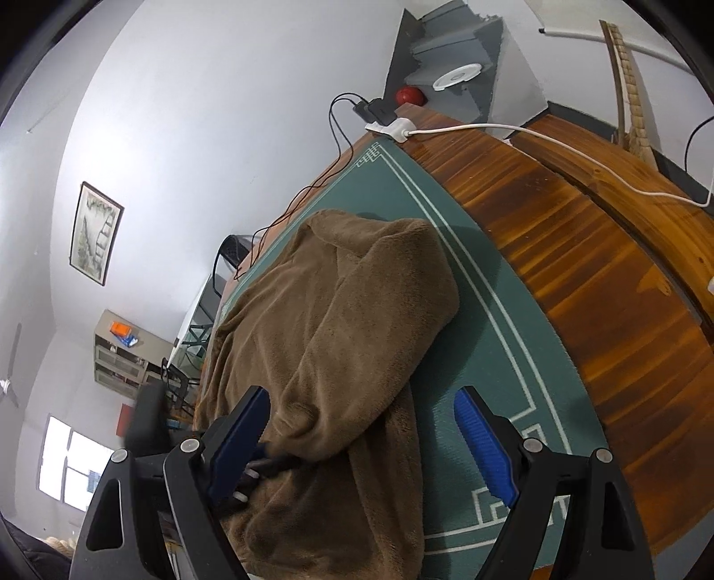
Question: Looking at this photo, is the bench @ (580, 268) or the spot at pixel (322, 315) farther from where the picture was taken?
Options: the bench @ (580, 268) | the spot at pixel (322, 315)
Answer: the spot at pixel (322, 315)

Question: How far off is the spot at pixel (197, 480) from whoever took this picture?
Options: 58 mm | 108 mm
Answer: 58 mm

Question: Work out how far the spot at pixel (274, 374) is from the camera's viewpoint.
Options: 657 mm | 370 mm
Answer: 370 mm

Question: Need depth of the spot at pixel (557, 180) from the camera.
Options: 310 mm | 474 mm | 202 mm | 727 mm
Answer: 202 mm

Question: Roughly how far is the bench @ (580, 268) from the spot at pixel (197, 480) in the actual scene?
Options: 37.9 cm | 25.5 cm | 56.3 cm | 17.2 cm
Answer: 25.5 cm

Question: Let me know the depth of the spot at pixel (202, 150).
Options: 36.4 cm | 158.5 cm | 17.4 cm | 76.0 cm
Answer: 158.5 cm

